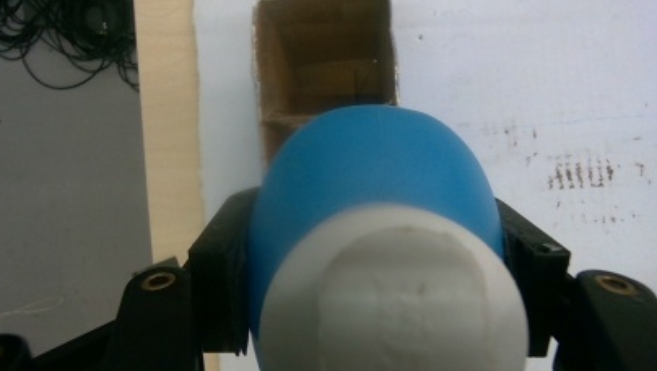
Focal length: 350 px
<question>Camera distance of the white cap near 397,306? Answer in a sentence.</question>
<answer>The camera sees the white cap near 397,306 at a depth of 0.056 meters.</answer>
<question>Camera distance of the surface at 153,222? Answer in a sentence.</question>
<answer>The camera sees the surface at 153,222 at a depth of 0.468 meters.</answer>
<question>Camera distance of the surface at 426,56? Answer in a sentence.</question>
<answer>The camera sees the surface at 426,56 at a depth of 0.418 meters.</answer>
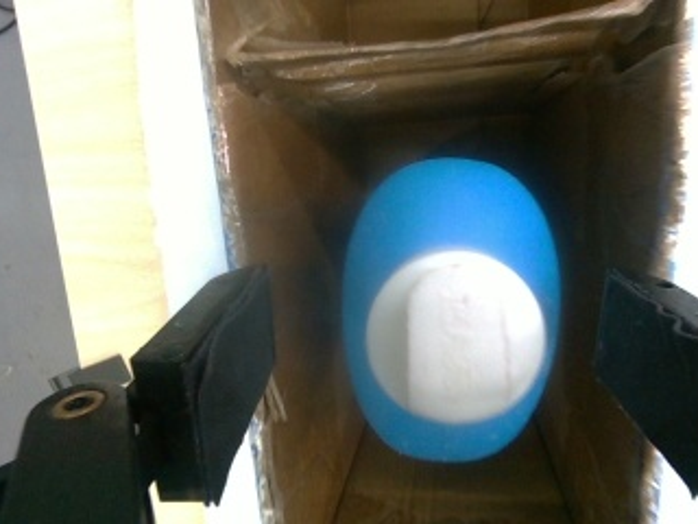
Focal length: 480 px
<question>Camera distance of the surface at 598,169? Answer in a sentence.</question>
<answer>The camera sees the surface at 598,169 at a depth of 0.131 meters.</answer>
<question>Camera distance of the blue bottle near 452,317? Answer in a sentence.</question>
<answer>The camera sees the blue bottle near 452,317 at a depth of 0.084 meters.</answer>
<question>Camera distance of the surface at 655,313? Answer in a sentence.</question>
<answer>The camera sees the surface at 655,313 at a depth of 0.074 meters.</answer>
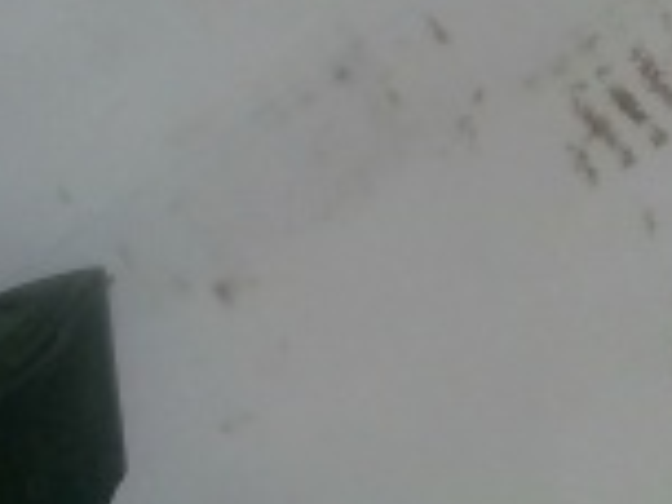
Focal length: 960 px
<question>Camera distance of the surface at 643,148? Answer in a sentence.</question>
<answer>The camera sees the surface at 643,148 at a depth of 0.286 meters.</answer>
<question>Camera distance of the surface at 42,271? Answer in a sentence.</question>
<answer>The camera sees the surface at 42,271 at a depth of 0.306 meters.</answer>
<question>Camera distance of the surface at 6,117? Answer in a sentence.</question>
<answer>The camera sees the surface at 6,117 at a depth of 0.304 meters.</answer>
